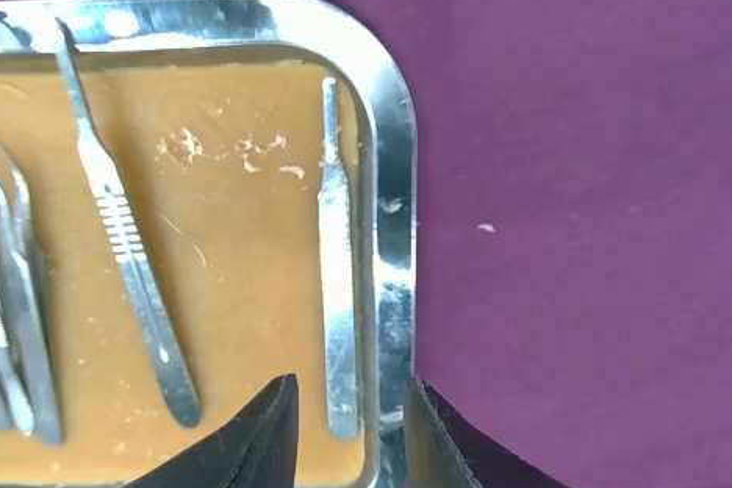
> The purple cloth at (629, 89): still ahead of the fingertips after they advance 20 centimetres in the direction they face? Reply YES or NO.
NO
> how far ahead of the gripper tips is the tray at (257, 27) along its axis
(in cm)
Looks like 7.9 centimetres.
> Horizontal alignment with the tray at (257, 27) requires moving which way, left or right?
For the tray at (257, 27), it's left.
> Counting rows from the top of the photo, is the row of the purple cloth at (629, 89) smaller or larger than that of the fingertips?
The row number is smaller for the purple cloth at (629, 89).
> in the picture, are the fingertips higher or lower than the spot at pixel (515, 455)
The fingertips are higher in the picture.
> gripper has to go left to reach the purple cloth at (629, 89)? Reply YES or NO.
NO
